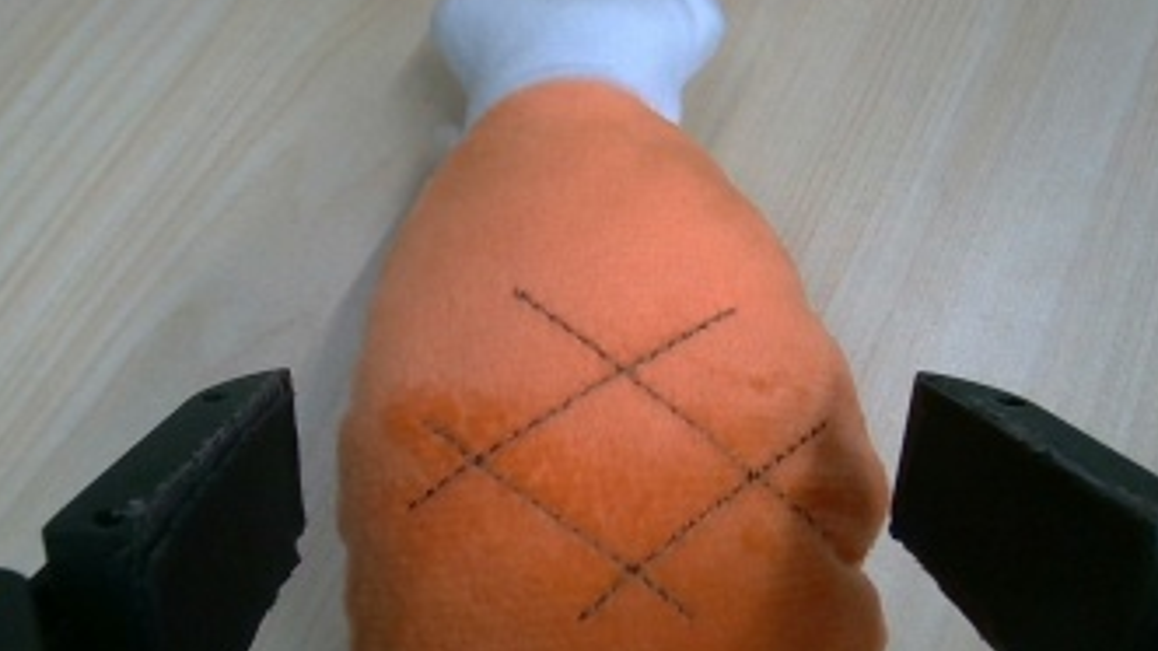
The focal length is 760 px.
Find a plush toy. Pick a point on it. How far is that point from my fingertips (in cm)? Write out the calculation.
Where the fingertips would meet: pixel (596, 414), depth: about 11.4 cm
Plush toy: pixel (617, 484), depth: about 9.3 cm
Ahead = object depth - fingertip depth = 9.3 - 11.4 = -2.1 cm
Right of the fingertips: about 0.1 cm
Down from the fingertips: about 0.7 cm
Total distance = sqrt(ahead^2 + right^2 + down^2) = sqrt((-2.1)^2 + 0.1^2 + 0.7^2) = 2.2 cm
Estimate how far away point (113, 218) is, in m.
0.15
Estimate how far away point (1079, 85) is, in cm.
16.4
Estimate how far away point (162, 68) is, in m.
0.16
